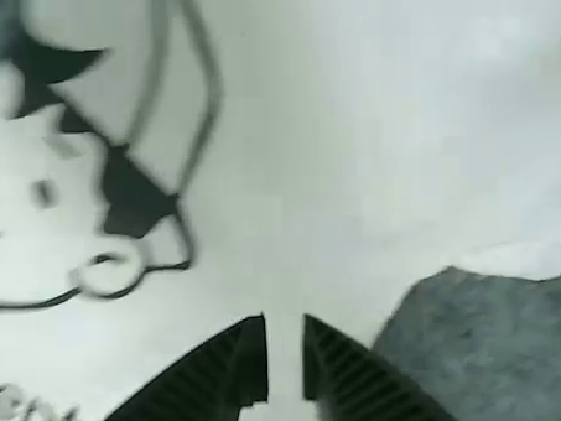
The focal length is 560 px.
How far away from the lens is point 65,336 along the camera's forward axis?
0.203 meters

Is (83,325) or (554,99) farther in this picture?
(83,325)

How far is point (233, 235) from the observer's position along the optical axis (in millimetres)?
190

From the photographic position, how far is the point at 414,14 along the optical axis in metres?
0.172

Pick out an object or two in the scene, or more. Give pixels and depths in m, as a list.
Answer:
- printed cloth [401,100]: 0.177 m

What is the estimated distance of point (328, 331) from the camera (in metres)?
0.126

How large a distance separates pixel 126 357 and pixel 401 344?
98mm

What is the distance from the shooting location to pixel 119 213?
193 millimetres

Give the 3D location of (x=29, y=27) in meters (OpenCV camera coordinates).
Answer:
(-0.081, -0.059, 0.186)

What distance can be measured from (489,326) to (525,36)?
9.3 centimetres

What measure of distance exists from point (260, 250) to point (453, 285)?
0.066m

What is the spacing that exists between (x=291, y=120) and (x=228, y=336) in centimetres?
8.4

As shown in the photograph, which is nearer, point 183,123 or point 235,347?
point 235,347

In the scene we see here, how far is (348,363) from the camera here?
112mm

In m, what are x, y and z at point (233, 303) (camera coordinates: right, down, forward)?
(-0.016, 0.033, 0.194)

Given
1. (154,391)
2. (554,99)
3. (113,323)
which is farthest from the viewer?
(113,323)

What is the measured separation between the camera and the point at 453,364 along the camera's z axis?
0.189 meters

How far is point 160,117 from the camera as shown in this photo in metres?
0.186
